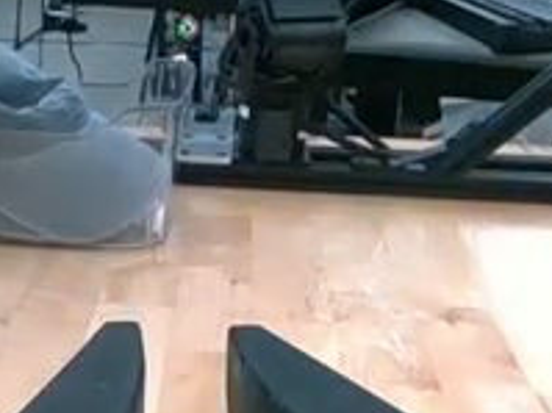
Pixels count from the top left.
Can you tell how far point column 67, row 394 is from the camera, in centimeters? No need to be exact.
roughly 8 cm
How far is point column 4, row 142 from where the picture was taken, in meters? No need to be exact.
roughly 0.56 m
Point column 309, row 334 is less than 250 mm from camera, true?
no
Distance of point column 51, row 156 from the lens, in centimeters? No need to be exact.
roughly 57 cm
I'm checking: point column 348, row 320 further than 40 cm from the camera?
yes
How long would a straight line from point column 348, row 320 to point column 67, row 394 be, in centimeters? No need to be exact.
roughly 47 cm
